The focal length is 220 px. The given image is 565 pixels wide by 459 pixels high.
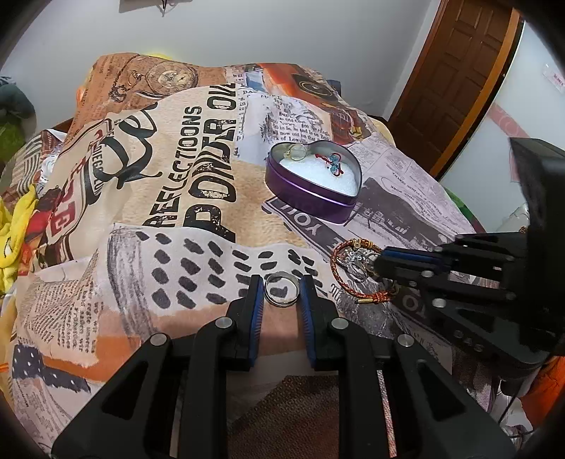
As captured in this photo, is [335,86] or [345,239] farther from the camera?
[335,86]

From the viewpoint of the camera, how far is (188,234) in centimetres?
12.5

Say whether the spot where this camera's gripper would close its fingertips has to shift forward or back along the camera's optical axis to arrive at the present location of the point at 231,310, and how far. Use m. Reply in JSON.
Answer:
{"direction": "back", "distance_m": 0.041}

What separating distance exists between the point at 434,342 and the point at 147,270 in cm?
20.4

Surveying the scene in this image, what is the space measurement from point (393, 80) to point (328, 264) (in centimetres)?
223.9

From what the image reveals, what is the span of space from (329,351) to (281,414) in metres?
0.041

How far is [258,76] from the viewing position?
0.553 meters

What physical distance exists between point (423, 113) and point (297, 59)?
3.982ft

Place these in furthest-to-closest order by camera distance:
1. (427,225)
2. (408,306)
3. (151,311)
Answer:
(427,225) → (408,306) → (151,311)

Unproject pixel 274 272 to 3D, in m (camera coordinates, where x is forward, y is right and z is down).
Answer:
(0.139, -0.005, 0.029)

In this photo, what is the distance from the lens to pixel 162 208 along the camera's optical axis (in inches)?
5.51

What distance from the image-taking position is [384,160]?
29.6 centimetres

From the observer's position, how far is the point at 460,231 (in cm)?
22.4

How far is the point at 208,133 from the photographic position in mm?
236

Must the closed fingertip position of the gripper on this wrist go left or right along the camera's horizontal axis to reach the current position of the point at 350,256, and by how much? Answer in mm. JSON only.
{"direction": "right", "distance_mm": 58}

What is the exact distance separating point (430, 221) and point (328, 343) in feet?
0.774

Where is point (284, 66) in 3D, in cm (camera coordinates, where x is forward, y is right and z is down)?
(58.4, 0.6, -53.9)

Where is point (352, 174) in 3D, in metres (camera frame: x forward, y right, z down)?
(0.224, 0.076, -0.057)

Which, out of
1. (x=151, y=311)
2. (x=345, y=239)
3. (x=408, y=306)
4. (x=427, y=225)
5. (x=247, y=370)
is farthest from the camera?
(x=427, y=225)

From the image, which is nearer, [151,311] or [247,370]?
[247,370]

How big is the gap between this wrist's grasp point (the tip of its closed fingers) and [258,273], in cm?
1.9

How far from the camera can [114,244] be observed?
9.7 cm

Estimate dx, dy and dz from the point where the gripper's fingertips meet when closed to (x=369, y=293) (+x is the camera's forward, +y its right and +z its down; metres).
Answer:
(0.024, 0.067, 0.017)

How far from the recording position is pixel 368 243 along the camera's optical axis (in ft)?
0.609

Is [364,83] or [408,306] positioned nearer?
[408,306]

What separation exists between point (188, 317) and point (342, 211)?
0.155m

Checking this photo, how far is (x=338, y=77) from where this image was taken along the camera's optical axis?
1379 millimetres
